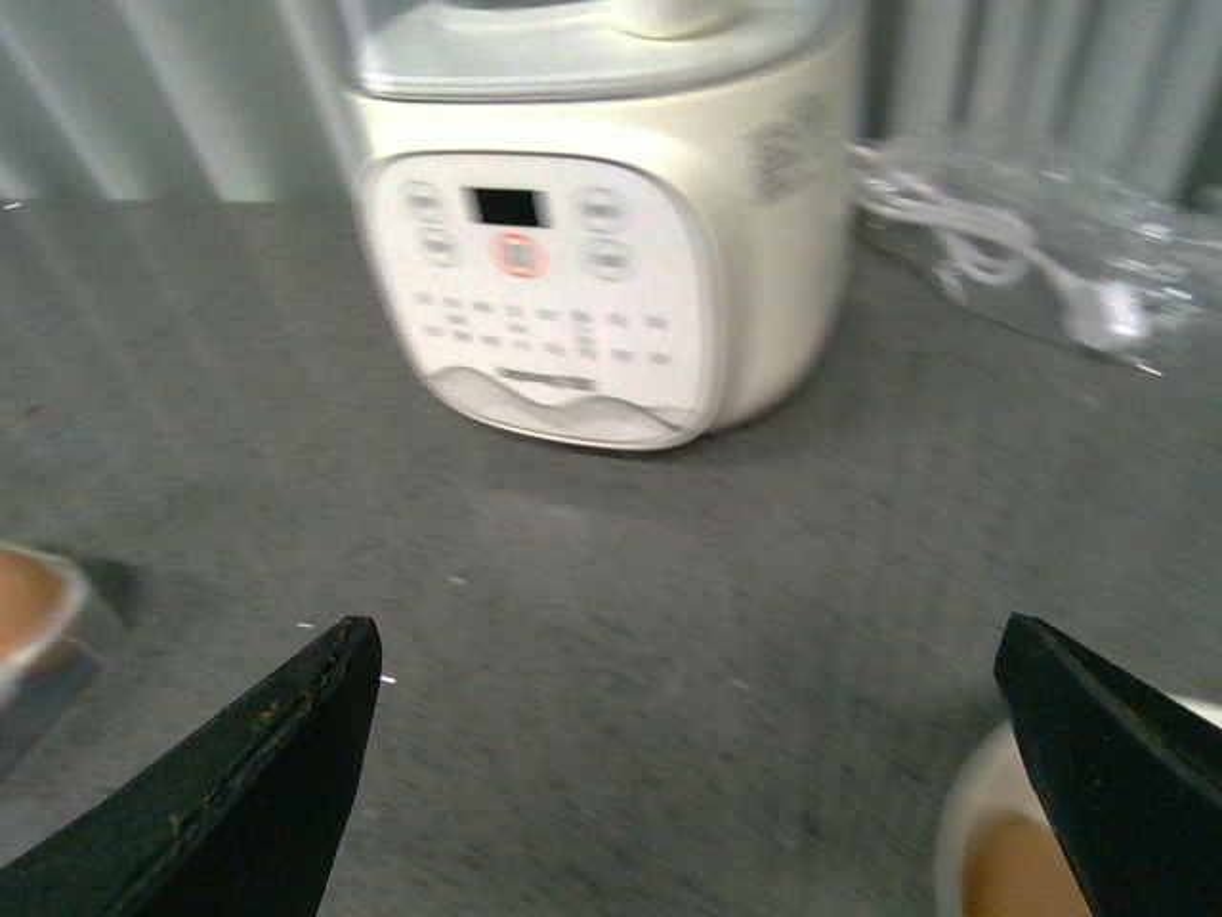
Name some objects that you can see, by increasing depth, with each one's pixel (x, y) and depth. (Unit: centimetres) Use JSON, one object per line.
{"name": "white rice cooker", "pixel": [608, 224], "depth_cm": 26.1}
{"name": "clear plastic bag", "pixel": [1026, 232], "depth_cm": 40.7}
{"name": "white power cord", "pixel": [986, 245], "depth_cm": 41.9}

